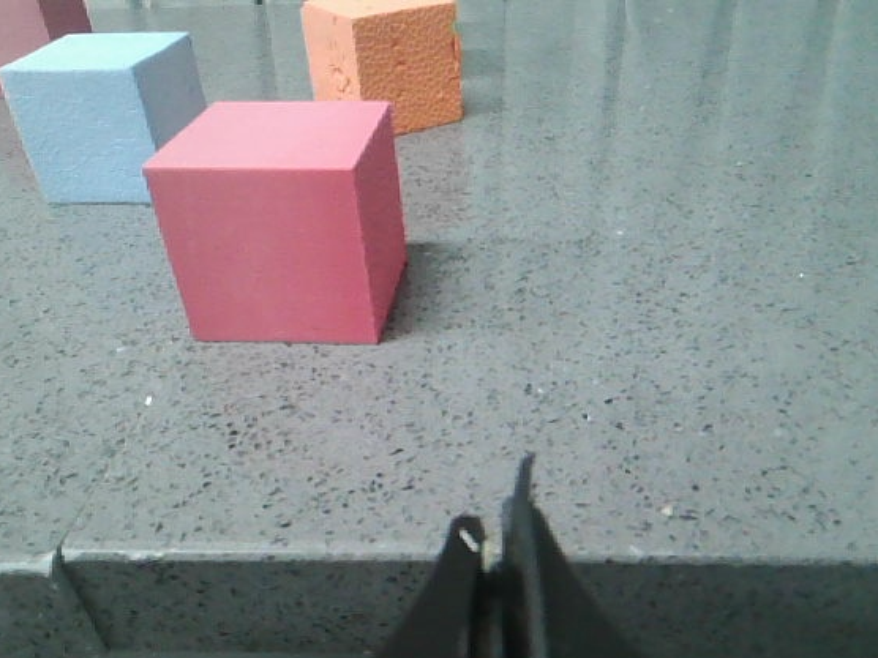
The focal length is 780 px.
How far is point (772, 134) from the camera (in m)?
0.396
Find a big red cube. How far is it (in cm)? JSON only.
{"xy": [277, 201], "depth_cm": 22.6}
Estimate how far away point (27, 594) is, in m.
0.186
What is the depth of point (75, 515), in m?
0.195
